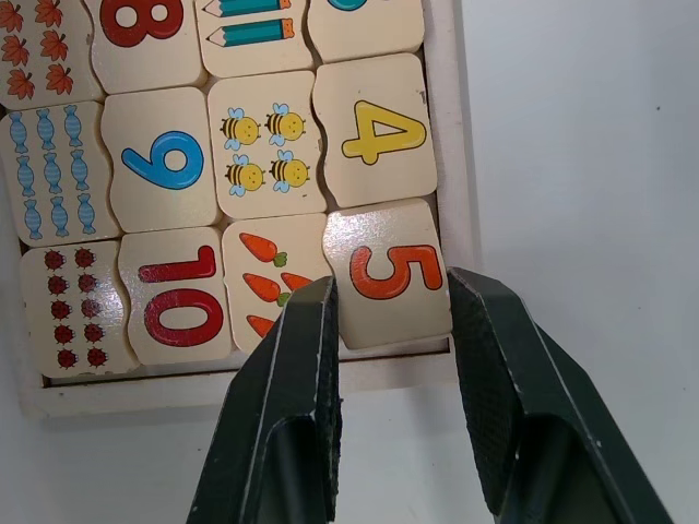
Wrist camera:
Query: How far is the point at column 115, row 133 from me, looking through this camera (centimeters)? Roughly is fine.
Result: It's 11 centimeters away.
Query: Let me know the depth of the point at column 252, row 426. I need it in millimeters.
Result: Depth: 60 millimeters.
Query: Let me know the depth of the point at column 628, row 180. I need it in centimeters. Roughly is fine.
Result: Roughly 11 centimeters.
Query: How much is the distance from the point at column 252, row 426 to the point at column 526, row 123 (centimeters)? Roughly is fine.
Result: My estimate is 10 centimeters.
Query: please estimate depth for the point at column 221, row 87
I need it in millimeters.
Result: It's roughly 107 millimeters from the lens.
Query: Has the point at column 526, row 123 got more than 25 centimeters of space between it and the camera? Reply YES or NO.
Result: NO
